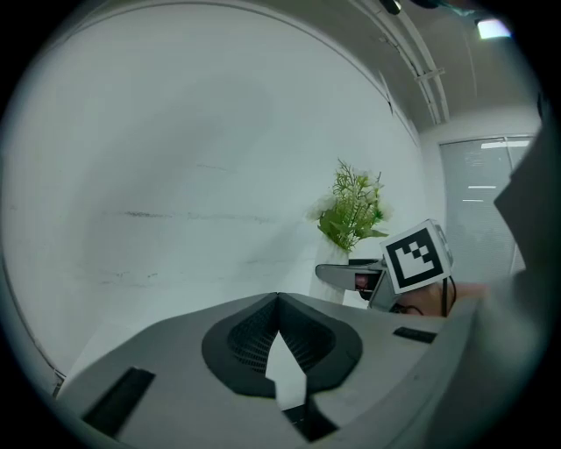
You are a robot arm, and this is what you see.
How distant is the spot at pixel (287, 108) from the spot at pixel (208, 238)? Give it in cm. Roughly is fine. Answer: 47 centimeters
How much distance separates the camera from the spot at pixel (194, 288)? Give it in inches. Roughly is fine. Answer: 11 inches
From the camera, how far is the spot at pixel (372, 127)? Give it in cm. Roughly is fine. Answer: 60 centimeters
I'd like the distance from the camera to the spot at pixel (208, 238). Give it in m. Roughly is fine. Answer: 0.29 meters
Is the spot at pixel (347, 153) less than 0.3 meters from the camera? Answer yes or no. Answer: no
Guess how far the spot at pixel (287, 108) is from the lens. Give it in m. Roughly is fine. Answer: 0.36 meters
